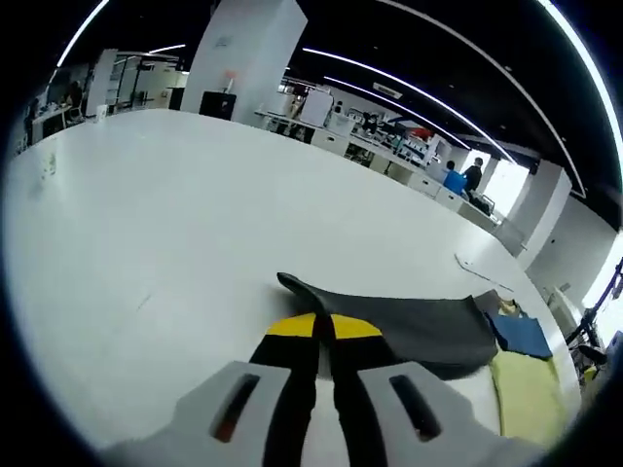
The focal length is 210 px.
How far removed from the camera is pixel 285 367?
0.063 metres

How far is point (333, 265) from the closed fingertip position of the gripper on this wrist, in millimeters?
127

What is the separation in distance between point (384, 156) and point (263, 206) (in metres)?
2.193

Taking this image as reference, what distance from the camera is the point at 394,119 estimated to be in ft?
19.261

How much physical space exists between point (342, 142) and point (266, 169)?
1.804m

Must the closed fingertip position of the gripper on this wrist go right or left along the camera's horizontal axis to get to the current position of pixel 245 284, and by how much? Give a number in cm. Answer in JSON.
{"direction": "left", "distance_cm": 6.8}

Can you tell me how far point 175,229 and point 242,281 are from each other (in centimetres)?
10.9

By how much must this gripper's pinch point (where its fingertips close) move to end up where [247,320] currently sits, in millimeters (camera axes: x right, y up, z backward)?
(-58, -26, -25)

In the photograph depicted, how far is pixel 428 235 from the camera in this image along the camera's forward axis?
0.463 m

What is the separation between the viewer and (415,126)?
19.164 feet

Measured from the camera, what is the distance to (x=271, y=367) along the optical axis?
2.40 inches

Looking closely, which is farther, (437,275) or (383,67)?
(383,67)

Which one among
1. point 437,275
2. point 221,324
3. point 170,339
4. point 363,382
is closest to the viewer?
point 363,382

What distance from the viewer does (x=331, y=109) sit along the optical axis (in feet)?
6.543

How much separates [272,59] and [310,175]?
8.080 feet

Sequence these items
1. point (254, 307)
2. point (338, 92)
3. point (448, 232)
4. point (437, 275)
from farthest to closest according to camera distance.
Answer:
1. point (338, 92)
2. point (448, 232)
3. point (437, 275)
4. point (254, 307)

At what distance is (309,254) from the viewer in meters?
0.250

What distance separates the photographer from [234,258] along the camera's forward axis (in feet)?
0.659

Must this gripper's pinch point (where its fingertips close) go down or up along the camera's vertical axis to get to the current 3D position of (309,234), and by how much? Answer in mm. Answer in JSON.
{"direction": "up", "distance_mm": 41}

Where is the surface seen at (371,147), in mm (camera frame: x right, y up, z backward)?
(610, 982, -2313)

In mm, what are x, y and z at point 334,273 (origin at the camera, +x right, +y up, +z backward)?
(15, -53, -236)

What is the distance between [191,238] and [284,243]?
11.4cm

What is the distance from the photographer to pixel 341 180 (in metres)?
0.565

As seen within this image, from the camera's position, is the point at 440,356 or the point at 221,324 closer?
the point at 221,324

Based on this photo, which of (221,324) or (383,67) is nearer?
(221,324)

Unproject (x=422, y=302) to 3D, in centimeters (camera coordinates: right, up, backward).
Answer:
(13.4, -9.8, -23.5)

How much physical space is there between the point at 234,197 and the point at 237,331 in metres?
0.221
